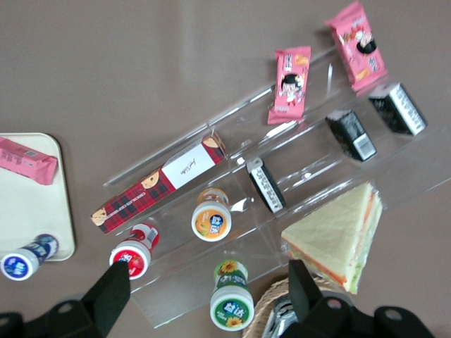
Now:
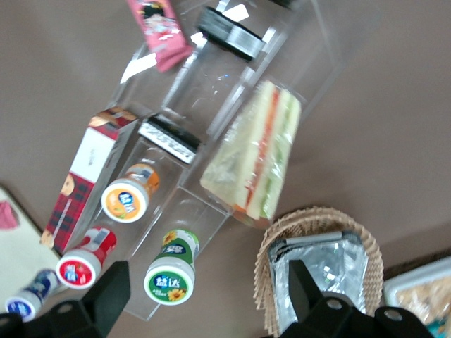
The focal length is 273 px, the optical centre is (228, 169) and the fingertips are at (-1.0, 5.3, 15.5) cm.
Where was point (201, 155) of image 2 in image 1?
[287, 211]
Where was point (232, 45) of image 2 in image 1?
[355, 145]
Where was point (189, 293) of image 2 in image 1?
[245, 325]
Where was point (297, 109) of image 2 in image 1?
[380, 212]
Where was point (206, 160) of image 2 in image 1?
[292, 218]
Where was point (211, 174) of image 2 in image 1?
[297, 233]
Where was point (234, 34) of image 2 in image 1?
[361, 139]
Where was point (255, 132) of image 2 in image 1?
[359, 222]
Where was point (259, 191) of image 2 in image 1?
[353, 270]
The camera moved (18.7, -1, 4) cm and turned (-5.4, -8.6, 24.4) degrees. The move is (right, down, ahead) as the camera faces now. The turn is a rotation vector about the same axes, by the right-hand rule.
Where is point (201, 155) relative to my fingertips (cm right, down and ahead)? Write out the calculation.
Match in image 1: (287, 211)
Lens distortion: small
With the camera's turn undone = (287, 211) rotated by (5.4, 8.6, -24.4) degrees = (337, 149)
Parallax in x = 337 - 201 = 136 px
Pixels from centre = 337 - 228 = 109 px
Depth = (focal length * move right - pixels from centre * move ahead) / parallax = (273 * 18.7 - 109 * 4) / 136 = (5105.1 - 436) / 136 = 4669.1 / 136 = 34.3 cm
Right of the camera = (x - centre x) * depth / focal length = (201 - 228) * 34.3 / 273 = -3.4 cm
Down from the camera = (y - centre y) * depth / focal length = (155 - 169) * 34.3 / 273 = -1.8 cm
Offset = (right, down, depth) - fingertips = (-3.4, -1.8, 34.3) - (-1.0, 5.3, 15.5) = (-2.4, -7.1, 18.8) cm
Between the fingers? no
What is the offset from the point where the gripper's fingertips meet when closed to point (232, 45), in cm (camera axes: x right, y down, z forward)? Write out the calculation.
Match in image 1: (355, 145)
Lens distortion: small
With the camera's turn undone = (355, 145) rotated by (5.4, 8.6, -24.4) degrees = (381, 51)
Parallax in x = 381 - 232 = 149 px
Pixels from centre = 381 - 228 = 153 px
Depth = (focal length * move right - pixels from centre * move ahead) / parallax = (273 * 18.7 - 153 * 4) / 149 = (5105.1 - 612) / 149 = 4493.1 / 149 = 30.2 cm
Right of the camera ≈ 0.4 cm
Down from the camera ≈ -13.9 cm
Offset = (right, down, depth) - fingertips = (0.4, -13.9, 30.2) - (-1.0, 5.3, 15.5) = (1.4, -19.2, 14.7) cm
Between the fingers? no
